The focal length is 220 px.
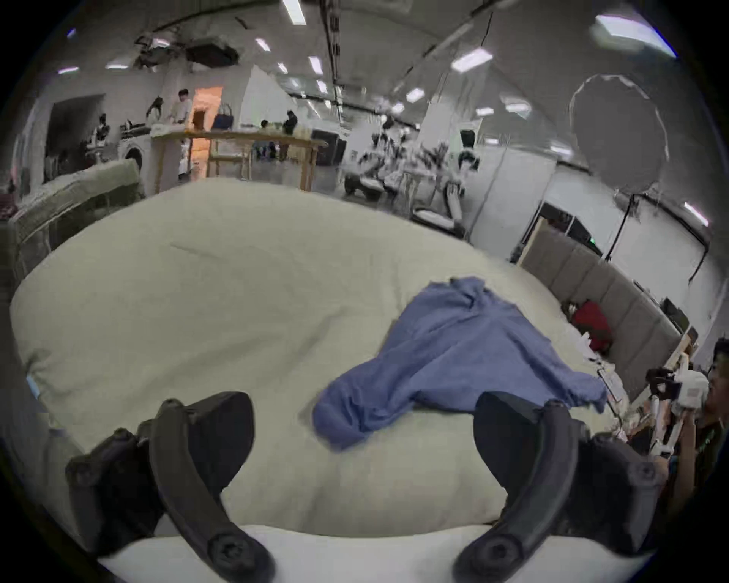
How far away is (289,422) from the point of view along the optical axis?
0.577 feet

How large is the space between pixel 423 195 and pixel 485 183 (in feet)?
5.310

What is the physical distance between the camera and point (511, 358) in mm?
345

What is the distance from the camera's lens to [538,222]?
3.574 feet

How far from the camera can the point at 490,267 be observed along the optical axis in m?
0.891

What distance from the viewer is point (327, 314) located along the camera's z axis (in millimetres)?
320

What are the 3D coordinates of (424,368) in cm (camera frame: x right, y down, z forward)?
(7.6, 9.7, 25.7)

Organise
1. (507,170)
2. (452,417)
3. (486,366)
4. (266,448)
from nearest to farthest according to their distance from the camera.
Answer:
(266,448)
(452,417)
(486,366)
(507,170)

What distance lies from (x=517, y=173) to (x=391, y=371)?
11.536ft

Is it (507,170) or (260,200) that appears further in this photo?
(507,170)

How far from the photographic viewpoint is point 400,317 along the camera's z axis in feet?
1.152

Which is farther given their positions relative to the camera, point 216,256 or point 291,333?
point 216,256

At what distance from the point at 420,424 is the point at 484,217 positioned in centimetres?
360.3

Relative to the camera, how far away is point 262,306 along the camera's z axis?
289 millimetres

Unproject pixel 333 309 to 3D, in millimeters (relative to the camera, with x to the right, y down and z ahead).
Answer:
(-49, 27, 333)

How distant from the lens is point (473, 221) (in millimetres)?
3224

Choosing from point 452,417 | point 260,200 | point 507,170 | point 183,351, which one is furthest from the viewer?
point 507,170

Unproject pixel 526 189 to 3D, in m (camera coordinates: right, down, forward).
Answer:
(2.217, -1.412, 2.199)

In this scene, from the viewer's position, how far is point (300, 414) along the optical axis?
186 millimetres

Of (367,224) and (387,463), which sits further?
(367,224)

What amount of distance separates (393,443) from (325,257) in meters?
0.382

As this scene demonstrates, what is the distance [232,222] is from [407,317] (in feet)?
1.621

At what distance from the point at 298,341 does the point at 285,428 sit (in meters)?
0.115
